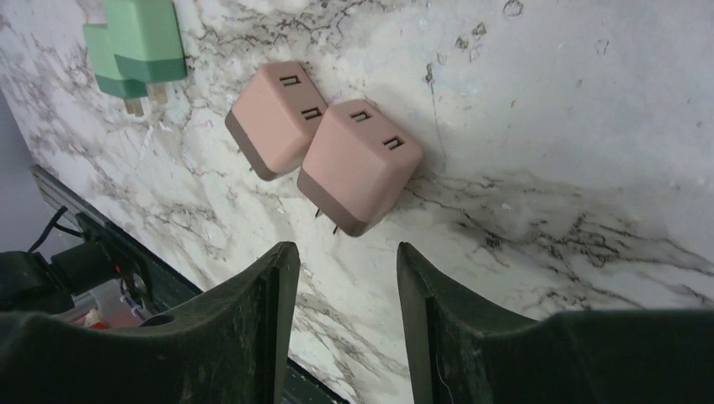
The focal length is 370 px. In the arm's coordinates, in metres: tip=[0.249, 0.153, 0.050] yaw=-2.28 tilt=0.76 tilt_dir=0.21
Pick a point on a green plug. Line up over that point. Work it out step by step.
Green plug: pixel (142, 23)
Spot straight below the gripper: (378, 228)
Gap right in the picture ~ -0.153 m
Gap up in the picture ~ 0.088 m
Picture right, in the arm's axes = (cos(yaw), sin(yaw)) = (cos(-2.28), sin(-2.28)) = (-0.651, -0.759)
Picture up, in the arm's axes = (-sin(yaw), cos(yaw)) = (0.759, -0.651)
Move = gap right * picture right + gap up * picture up = -0.153 * (-0.651, -0.759) + 0.088 * (0.759, -0.651) = (0.166, 0.059) m
Goal = tip + move = (0.249, 0.153) + (0.166, 0.059) = (0.415, 0.212) m
Length of the move = sqrt(0.166**2 + 0.059**2) = 0.176 m
Lined up before moving (within 0.02 m)? 0.176 >= 0.02, so no
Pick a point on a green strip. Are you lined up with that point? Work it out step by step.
Green strip: pixel (159, 71)
Spot straight below the gripper: (378, 228)
Gap right in the picture ~ -0.155 m
Gap up in the picture ~ 0.061 m
Picture right, in the arm's axes = (cos(yaw), sin(yaw)) = (cos(-2.28), sin(-2.28)) = (-0.651, -0.759)
Picture up, in the arm's axes = (-sin(yaw), cos(yaw)) = (0.759, -0.651)
Move = gap right * picture right + gap up * picture up = -0.155 * (-0.651, -0.759) + 0.061 * (0.759, -0.651) = (0.147, 0.078) m
Goal = tip + move = (0.249, 0.153) + (0.147, 0.078) = (0.396, 0.231) m
Length of the move = sqrt(0.147**2 + 0.078**2) = 0.166 m
Lined up (within 0.02 m)? 0.166 >= 0.02, so no
